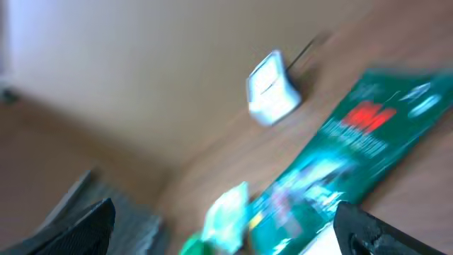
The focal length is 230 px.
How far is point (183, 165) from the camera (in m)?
0.987
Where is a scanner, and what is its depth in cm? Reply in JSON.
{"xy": [272, 89], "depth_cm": 46.5}
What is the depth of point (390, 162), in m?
0.224
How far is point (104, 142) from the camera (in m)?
1.075
